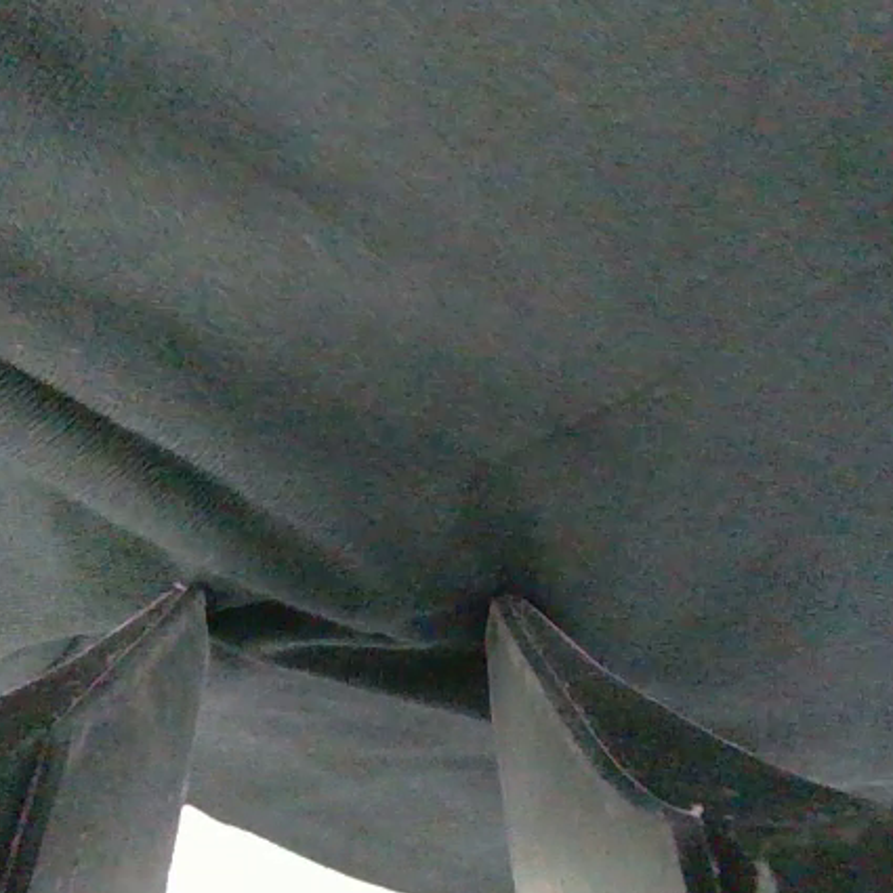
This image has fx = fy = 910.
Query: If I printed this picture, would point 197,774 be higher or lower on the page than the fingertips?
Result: lower
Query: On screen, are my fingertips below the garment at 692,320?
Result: yes
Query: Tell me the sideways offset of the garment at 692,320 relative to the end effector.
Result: 4 centimetres to the right
